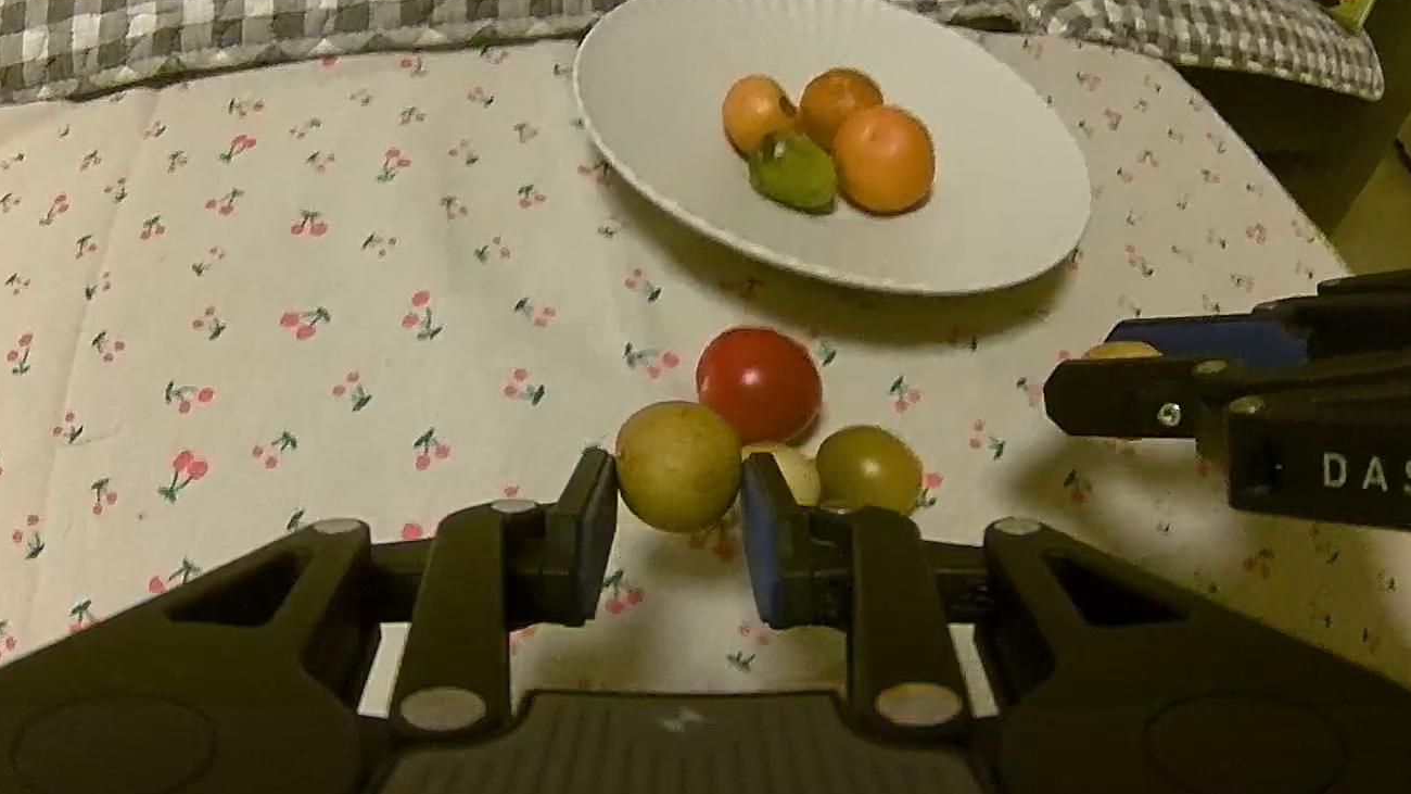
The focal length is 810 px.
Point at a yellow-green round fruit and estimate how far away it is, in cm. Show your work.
Pixel: (678, 457)
Opposite edges: (679, 401), (679, 533)
Size in the image = 533 - 401 = 132 px
Physical size: about 2.5 cm
Distance = focal length * physical size / size in the image = 810 * 2.5 / 132 = 15.3 cm
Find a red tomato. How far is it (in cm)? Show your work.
Pixel: (758, 383)
Opposite edges: (696, 386), (822, 386)
Size in the image = 822 - 696 = 126 px
Physical size: about 3.7 cm
Distance = focal length * physical size / size in the image = 810 * 3.7 / 126 = 23.8 cm
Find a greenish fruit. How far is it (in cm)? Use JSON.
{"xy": [869, 469], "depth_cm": 21.7}
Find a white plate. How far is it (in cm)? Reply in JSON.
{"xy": [646, 72], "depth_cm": 32.9}
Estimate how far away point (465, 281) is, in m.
0.27
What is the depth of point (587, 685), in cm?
18.0
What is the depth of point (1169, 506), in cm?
23.9
